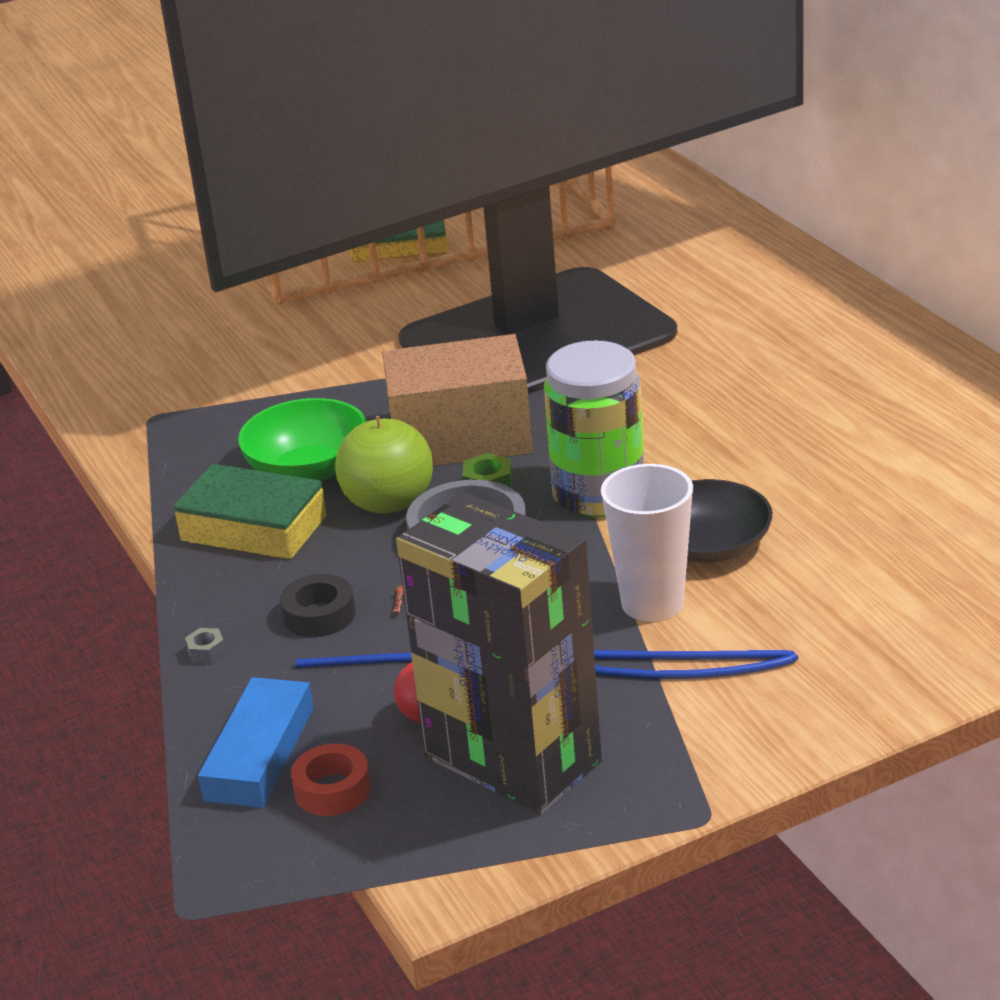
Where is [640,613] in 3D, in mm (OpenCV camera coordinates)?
(103, 83, 1503)

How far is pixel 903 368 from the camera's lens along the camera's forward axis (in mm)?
1782

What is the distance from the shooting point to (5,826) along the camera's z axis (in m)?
2.661

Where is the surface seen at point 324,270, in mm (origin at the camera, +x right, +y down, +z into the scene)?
(-170, -222, 1978)

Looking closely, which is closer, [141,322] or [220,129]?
[220,129]

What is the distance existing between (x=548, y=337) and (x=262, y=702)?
562 millimetres

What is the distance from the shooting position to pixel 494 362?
1.700m

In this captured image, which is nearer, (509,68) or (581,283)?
(509,68)

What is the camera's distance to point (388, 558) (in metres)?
1.601

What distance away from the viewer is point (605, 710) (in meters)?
1.423

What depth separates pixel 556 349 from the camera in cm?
184.0

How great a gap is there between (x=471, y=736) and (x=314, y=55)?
60.0cm

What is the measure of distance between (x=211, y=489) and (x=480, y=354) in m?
0.253

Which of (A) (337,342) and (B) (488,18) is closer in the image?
(B) (488,18)

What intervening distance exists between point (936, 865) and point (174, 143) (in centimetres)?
116.8

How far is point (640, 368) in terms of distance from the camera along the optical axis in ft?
5.971

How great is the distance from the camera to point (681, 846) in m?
1.308

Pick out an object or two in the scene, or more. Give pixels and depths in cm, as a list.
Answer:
- bowl (725, 520): 160.1 cm
